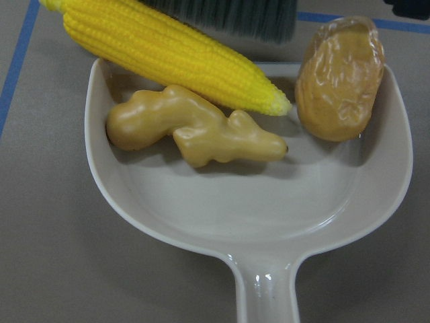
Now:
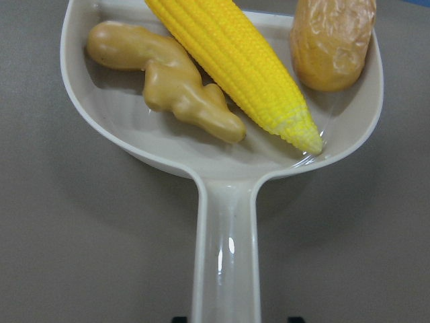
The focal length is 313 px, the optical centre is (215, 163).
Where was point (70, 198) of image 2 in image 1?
[105, 278]
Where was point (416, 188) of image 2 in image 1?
out of view
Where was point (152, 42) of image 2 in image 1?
[172, 115]
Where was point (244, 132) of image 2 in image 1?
moved
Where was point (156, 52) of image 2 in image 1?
[177, 124]
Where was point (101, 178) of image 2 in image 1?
[133, 254]
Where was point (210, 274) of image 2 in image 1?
out of view
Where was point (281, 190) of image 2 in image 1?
hidden
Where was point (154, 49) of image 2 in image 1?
[174, 121]
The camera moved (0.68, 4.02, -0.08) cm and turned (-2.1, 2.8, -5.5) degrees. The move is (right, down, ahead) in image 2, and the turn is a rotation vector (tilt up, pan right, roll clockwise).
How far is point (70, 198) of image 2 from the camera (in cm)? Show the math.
In image 1: (105, 278)
Lens distortion: small
With the camera's turn undone = (105, 278) rotated by (2.1, -2.8, 5.5) degrees = (79, 255)
Disparity in y = 255 - 198 = 57 px
Pixels from centre = 255 - 163 = 92 px
Depth = (focal length × move down - pixels from centre × move ahead) / disparity = (313 × 4.02 - 92 × (-0.08)) / 57 = (1258.26 - (-7.36)) / 57 = 1265.62 / 57 = 22.2 cm
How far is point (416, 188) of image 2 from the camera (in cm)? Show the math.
In image 1: out of view, so can't triangulate
Estimated depth ≈ 25.3 cm
